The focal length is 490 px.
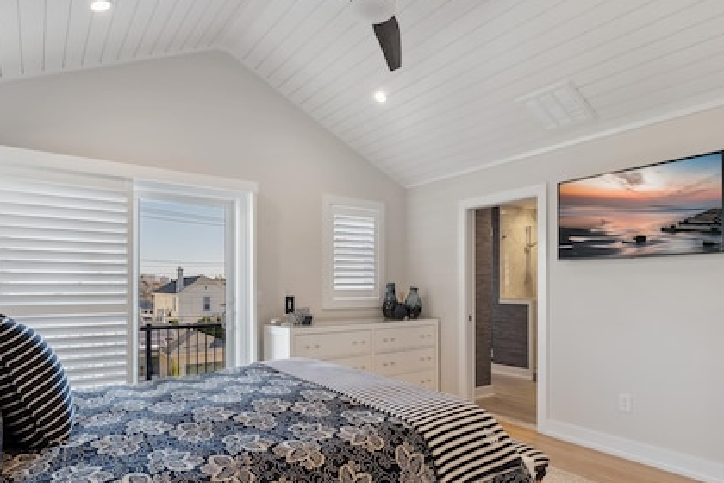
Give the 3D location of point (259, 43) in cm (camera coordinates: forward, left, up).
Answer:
(424, 85, 162)

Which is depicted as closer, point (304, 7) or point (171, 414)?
point (171, 414)

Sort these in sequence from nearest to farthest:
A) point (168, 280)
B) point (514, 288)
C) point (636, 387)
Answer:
point (636, 387) < point (168, 280) < point (514, 288)

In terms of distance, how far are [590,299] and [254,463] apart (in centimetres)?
327

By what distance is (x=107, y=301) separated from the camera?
3595 mm

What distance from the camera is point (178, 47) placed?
4051mm

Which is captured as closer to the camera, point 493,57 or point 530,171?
point 493,57

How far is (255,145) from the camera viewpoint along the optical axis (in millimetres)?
4583

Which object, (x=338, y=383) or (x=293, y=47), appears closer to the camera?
(x=338, y=383)

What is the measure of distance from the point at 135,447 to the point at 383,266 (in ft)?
13.3

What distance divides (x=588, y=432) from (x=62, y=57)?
4681 millimetres

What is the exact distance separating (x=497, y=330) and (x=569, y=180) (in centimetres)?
361

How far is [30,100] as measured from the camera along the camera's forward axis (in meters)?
3.51

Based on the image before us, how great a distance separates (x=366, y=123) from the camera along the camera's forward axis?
479cm

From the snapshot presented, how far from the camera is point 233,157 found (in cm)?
443

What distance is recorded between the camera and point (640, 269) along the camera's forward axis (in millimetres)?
3557

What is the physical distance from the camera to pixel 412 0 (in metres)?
3.35

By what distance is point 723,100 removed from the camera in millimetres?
3192

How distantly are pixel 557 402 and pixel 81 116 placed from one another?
432 cm

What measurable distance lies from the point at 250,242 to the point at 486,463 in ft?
10.4

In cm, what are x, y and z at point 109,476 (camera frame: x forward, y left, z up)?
(123, 65, -60)

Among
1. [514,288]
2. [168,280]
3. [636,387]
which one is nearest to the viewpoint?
[636,387]

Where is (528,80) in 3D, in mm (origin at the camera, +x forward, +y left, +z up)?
(3629, -1191, 1142)
